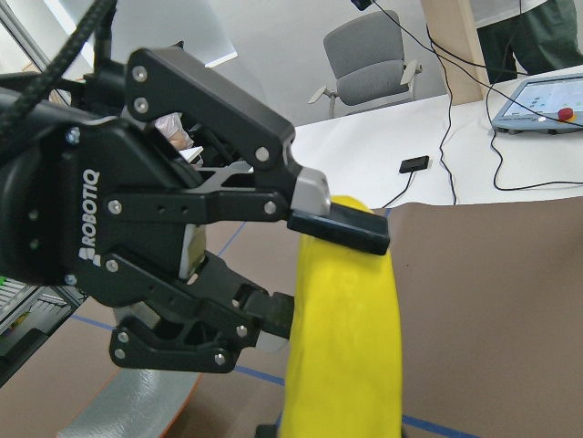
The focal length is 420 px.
- How far from the camera would you say pixel (391,158) is? [mm]
- 1212 millimeters.
- Now find how far pixel (291,213) is from pixel (473,52). [mm]
- 1206 millimeters.
- What distance is pixel (204,283) from the camera at? [mm]
- 183 millimeters.
- Taking pixel (68,101) as the closer one, how much farther is pixel (473,52)? [mm]
- 966 millimeters.
